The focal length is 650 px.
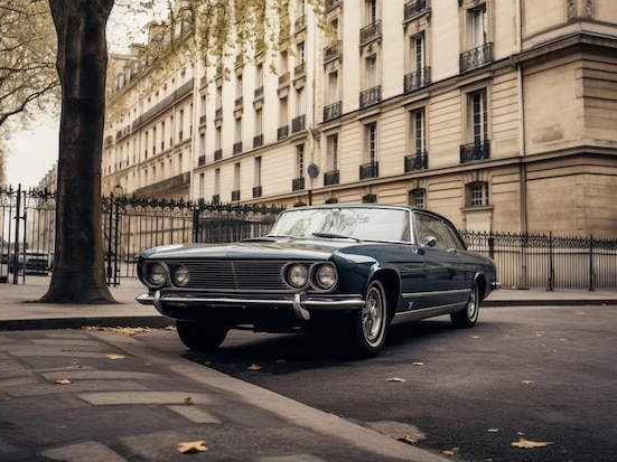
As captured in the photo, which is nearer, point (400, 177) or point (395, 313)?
point (395, 313)

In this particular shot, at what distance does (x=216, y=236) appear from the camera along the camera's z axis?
58.7ft

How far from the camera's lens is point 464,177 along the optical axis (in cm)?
2529

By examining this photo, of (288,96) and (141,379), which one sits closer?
(141,379)

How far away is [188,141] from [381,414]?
162 ft

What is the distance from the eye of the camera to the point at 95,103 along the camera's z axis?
10211 millimetres

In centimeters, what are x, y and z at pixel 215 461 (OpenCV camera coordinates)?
(-40, 100, 284)

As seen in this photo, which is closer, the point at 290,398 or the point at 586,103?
the point at 290,398

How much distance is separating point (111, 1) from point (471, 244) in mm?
14523

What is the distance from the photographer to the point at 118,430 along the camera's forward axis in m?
3.23

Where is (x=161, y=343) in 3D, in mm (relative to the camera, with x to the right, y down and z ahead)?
(-1580, 1219, 7067)

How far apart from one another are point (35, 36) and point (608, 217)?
76.7 feet

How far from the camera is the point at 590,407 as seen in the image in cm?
438

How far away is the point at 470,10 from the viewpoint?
25.8 metres

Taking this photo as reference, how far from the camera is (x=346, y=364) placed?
596 cm

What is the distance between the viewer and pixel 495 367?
5.89 meters

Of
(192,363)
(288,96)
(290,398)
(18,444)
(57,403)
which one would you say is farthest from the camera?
(288,96)

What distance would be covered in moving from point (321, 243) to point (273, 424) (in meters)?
2.85

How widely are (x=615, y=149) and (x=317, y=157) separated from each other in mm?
17024

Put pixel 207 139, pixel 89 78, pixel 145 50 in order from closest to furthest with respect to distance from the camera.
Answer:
pixel 89 78
pixel 145 50
pixel 207 139

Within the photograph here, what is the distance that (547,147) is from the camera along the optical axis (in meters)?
22.0

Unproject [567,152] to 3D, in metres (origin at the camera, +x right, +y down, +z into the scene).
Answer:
(8.42, -2.55, 21.03)

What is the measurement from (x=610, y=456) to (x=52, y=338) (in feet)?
17.9
